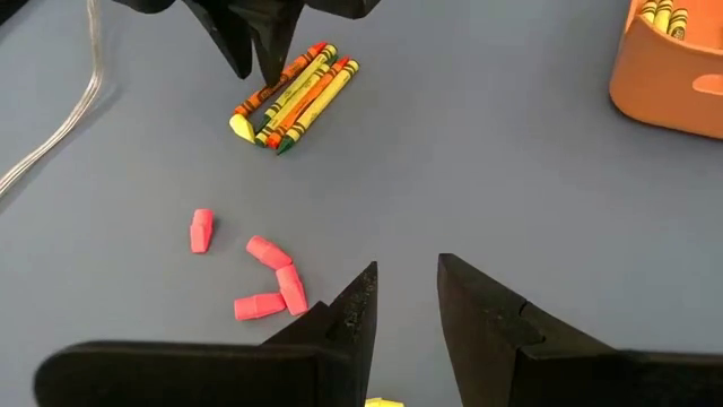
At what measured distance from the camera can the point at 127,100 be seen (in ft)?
0.959

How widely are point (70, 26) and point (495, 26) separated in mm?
399

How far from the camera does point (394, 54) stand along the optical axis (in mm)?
275

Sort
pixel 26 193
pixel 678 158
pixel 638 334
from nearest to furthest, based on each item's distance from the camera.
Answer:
pixel 638 334 → pixel 678 158 → pixel 26 193

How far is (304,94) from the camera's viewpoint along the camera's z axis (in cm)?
25.9

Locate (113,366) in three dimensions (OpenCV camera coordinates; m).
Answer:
(-0.025, 0.016, 0.035)

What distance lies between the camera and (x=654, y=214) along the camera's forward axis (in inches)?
7.51

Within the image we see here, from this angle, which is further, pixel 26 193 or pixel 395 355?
pixel 26 193

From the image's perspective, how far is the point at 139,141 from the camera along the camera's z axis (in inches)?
10.54

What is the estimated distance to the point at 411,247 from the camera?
0.200 metres

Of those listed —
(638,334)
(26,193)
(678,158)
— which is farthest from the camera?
(26,193)

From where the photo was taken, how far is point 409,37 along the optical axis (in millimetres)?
282

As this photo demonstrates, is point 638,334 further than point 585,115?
No

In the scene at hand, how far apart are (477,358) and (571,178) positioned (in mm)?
170

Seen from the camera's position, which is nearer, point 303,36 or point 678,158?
point 678,158

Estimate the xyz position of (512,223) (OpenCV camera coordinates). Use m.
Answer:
(0.080, 0.009, 0.199)

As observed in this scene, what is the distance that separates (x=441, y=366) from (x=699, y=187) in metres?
0.169

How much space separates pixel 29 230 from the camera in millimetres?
242

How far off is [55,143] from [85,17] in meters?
0.169

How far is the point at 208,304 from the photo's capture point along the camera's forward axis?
0.656ft

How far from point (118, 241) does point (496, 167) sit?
0.238 metres

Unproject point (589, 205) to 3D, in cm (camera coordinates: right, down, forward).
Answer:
(12.2, -0.1, 19.8)

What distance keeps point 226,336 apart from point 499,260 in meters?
0.148
